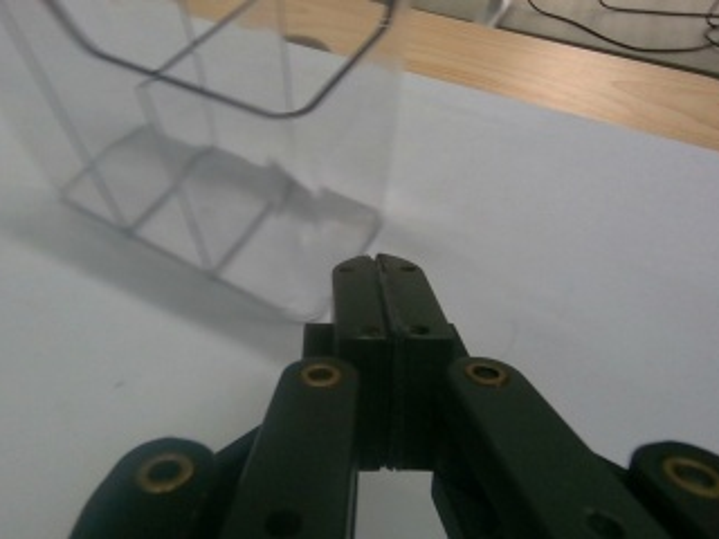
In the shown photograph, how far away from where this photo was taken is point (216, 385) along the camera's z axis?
6.02 inches

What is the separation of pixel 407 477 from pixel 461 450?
0.081 m

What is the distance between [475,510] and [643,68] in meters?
0.310

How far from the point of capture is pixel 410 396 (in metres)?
0.078

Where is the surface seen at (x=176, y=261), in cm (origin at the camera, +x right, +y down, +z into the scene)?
(-6.9, -0.3, 18.0)

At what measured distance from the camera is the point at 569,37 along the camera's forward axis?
148.2cm

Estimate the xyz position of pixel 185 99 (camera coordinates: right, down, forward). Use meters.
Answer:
(-0.038, -0.037, 0.104)

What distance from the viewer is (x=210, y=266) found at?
17.0 centimetres

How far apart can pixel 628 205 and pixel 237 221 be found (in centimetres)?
15.8

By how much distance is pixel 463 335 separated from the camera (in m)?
0.167

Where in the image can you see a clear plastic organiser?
(214,147)

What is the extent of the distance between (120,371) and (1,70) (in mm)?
98

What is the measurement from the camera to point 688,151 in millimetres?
220

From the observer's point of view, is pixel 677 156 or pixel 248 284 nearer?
pixel 248 284

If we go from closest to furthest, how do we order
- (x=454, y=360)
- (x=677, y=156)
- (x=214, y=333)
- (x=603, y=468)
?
(x=603, y=468) < (x=454, y=360) < (x=214, y=333) < (x=677, y=156)

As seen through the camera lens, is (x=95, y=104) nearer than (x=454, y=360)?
No

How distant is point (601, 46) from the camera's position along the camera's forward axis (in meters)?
1.462

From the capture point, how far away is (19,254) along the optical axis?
0.178 m
